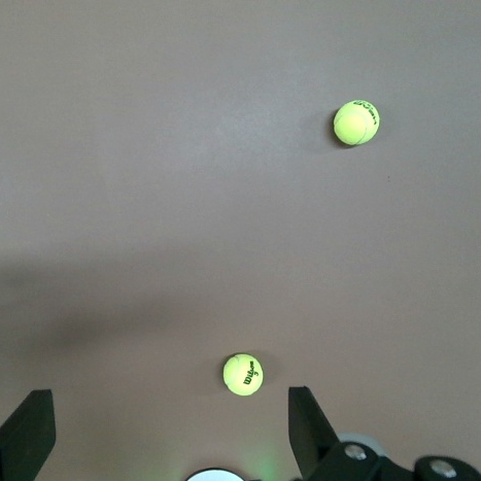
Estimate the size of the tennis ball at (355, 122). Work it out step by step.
True span ≈ 6.6 cm
Edge pixels: (334, 122), (379, 122)
Span in the image = 379 − 334 = 45 px
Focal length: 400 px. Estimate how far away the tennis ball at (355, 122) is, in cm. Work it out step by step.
Distance = focal length × true span ÷ span in the image = 400 × 6.6 ÷ 45 = 58.7 cm
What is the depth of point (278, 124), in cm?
65.3
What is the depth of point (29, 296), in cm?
70.0
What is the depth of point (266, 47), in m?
0.631
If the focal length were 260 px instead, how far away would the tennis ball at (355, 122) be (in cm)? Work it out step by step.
Distance = focal length × true span ÷ span in the image = 260 × 6.6 ÷ 45 = 38.1 cm
